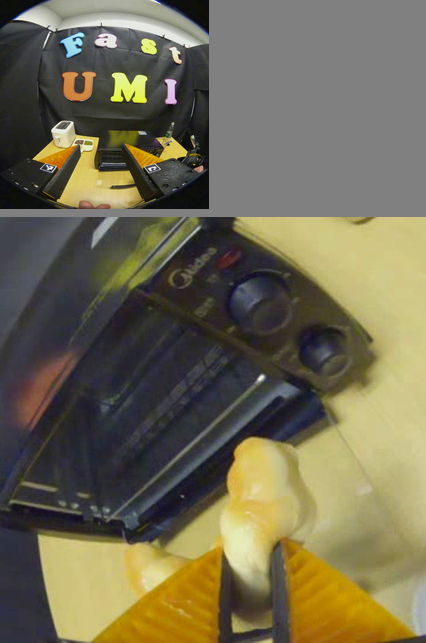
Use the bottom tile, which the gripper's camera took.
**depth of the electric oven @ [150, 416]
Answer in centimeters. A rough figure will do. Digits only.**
39

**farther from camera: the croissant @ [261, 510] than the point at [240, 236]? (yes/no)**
no

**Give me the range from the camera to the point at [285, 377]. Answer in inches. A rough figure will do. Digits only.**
11

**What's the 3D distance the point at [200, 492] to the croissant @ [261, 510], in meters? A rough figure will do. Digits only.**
0.22

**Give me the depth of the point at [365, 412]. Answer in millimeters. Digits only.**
283

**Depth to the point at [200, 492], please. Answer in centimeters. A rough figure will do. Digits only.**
35

